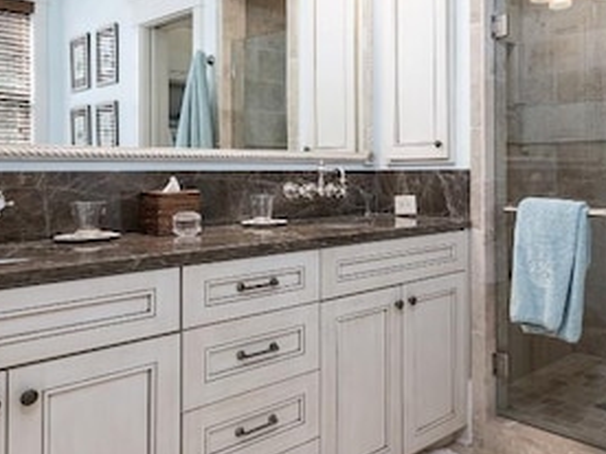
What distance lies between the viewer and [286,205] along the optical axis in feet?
8.33

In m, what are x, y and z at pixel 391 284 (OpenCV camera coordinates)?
(0.32, 0.20, 2.13)

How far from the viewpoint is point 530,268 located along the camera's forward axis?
2164 mm

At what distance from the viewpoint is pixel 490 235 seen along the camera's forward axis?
2349 mm

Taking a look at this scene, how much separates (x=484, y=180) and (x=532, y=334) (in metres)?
0.66

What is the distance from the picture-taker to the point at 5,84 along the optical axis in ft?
6.49

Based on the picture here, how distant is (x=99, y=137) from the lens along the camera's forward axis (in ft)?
6.97

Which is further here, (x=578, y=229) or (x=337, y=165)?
(x=337, y=165)

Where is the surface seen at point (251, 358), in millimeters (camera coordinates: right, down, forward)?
(-116, 357, 1821)

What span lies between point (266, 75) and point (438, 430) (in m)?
1.52

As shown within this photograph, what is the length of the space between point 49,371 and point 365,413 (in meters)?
0.99

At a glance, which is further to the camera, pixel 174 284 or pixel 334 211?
pixel 334 211

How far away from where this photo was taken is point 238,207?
241 centimetres

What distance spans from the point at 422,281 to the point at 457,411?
569 millimetres

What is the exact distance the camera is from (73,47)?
2.04 m

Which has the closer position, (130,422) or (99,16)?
(130,422)

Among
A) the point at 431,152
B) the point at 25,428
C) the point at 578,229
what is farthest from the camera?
the point at 431,152

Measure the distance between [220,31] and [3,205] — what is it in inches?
36.0

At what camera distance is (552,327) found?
6.84 ft

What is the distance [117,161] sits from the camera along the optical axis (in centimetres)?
217

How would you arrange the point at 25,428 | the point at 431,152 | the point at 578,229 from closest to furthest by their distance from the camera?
the point at 25,428 < the point at 578,229 < the point at 431,152

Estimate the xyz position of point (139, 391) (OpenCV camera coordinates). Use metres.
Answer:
(-0.35, 0.38, 1.64)

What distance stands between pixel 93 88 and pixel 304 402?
117cm
